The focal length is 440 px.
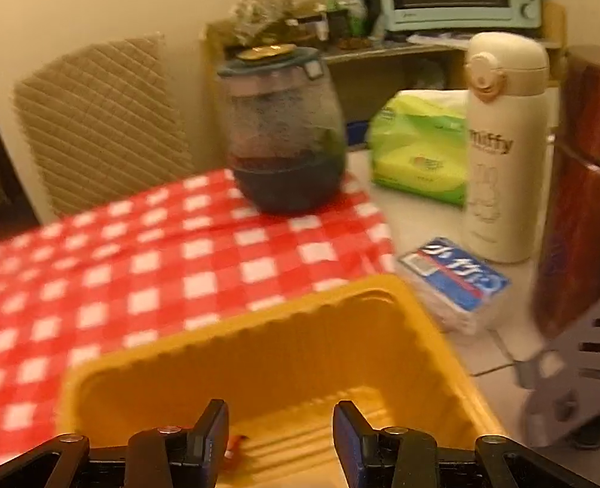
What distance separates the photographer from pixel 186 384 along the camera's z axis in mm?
245

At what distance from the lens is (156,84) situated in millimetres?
1011

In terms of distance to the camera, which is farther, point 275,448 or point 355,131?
point 355,131

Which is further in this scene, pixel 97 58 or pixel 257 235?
pixel 97 58

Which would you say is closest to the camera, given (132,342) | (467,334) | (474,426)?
(474,426)

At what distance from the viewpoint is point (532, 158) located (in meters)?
0.29

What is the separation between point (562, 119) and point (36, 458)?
0.929 feet

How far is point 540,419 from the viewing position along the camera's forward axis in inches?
7.67

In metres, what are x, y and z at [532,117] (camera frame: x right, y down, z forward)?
(0.163, -0.093, 0.277)

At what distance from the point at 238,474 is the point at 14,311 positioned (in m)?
0.33

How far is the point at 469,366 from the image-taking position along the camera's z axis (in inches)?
10.76

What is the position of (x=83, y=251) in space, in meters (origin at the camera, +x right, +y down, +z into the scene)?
(-0.253, 0.003, 0.481)

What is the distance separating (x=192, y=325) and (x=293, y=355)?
12.1 centimetres

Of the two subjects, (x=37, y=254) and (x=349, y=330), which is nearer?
(x=349, y=330)

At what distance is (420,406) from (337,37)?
3.116ft

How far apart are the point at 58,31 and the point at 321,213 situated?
1109 millimetres

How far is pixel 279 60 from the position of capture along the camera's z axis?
391 millimetres

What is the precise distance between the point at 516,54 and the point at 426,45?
0.75 meters

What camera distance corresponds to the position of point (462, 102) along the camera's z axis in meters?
0.41

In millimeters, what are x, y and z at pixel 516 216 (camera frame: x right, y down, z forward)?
(169, -26, 321)

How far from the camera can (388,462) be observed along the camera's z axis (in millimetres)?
88

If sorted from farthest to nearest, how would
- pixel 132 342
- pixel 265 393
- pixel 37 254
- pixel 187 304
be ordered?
pixel 37 254, pixel 187 304, pixel 132 342, pixel 265 393

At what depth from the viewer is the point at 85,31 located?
107.3 centimetres
